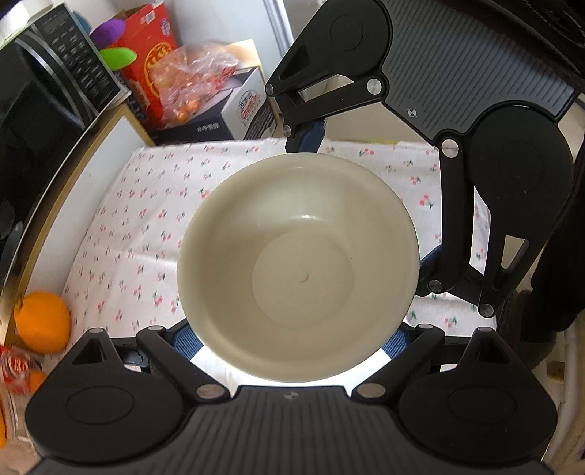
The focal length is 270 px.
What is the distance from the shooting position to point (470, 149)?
0.079 meters

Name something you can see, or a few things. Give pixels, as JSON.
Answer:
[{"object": "cream bowl", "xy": [297, 252]}]

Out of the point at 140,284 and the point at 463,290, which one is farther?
the point at 140,284

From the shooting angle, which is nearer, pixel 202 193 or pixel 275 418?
pixel 275 418

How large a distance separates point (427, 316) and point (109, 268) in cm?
40.8

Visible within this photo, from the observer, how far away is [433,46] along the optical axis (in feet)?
0.227

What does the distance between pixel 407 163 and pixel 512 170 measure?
249 mm

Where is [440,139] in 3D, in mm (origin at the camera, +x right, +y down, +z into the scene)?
(58, -42, 87)

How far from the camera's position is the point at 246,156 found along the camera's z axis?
362 millimetres

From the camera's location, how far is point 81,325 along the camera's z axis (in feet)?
0.985

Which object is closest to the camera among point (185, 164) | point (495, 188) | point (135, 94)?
point (495, 188)

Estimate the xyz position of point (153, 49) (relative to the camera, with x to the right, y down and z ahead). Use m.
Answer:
(-0.361, -0.523, 0.506)

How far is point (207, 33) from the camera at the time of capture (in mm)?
600

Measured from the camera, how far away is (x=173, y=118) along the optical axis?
2.000 ft

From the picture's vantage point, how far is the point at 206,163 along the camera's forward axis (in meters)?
0.380

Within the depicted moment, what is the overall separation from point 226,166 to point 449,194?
0.327 meters

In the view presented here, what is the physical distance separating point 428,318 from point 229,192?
7.78 inches

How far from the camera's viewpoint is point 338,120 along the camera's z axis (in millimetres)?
841
